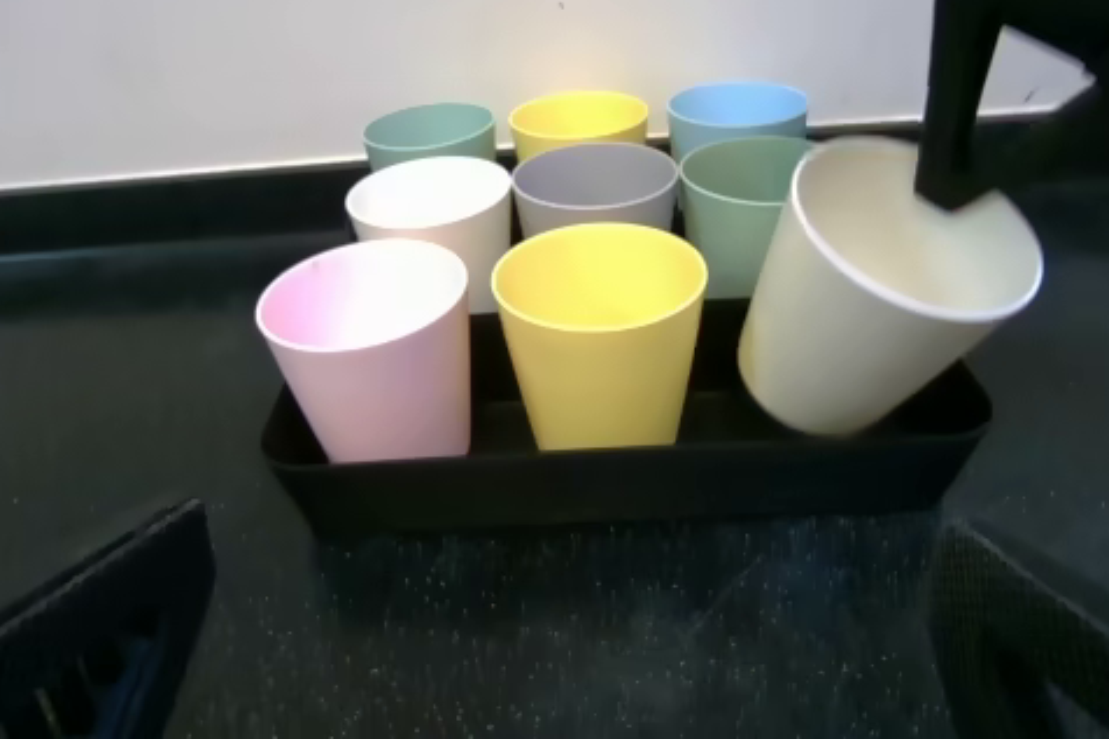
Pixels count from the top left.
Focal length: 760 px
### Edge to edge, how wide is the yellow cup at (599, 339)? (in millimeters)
About 66 millimeters.

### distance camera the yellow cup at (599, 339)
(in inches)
I'd estimate 9.7 inches.

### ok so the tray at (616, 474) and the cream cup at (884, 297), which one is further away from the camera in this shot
I'd go with the tray.

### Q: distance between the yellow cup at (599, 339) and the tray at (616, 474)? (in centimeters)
5.3 centimeters or so.

